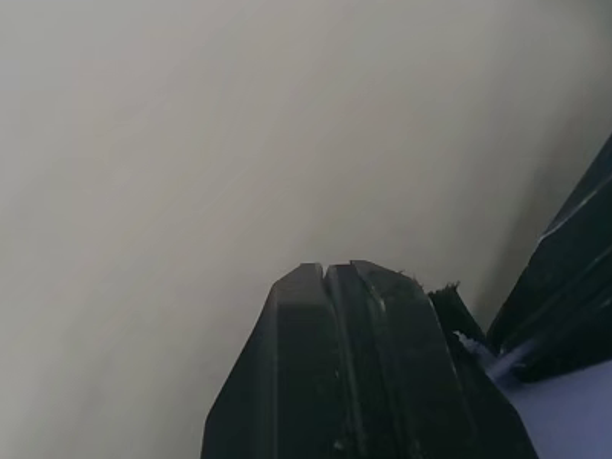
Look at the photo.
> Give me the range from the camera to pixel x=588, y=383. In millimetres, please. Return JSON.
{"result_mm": 90}
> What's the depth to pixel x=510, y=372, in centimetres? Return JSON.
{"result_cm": 8.6}
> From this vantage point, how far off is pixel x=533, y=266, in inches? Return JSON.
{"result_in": 3.4}
